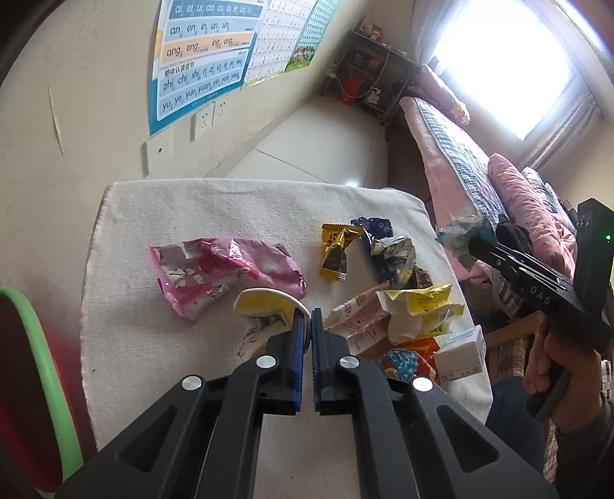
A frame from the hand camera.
Query: What's the z-distance of the pink bag @ (226, 276) from the camera? Answer in a sentence.
Result: The picture puts the pink bag @ (226, 276) at a depth of 20.9 centimeters.
Query: Range to the towel-covered desk @ (161, 345)? Answer in a sentence.
Result: From the look of it, the towel-covered desk @ (161, 345) is 17.0 centimeters from the camera.
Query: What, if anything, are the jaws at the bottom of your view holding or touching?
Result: They appear to be touching the edge of a curled yellow and white wrapper.
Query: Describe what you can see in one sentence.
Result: Crumpled wrappers and a small white box lie on a cloth-covered table in a bedroom, with charts on the wall, a bed by a bright window, and a second gripper held by a hand on the right.
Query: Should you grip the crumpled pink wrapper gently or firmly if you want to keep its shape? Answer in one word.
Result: Gently
Query: Determine the distance from the yellow packet @ (338, 250) to the towel-covered desk @ (161, 345). Answer in a sentence.
Result: The towel-covered desk @ (161, 345) lies at a distance from the yellow packet @ (338, 250) of about 20.3 centimeters.
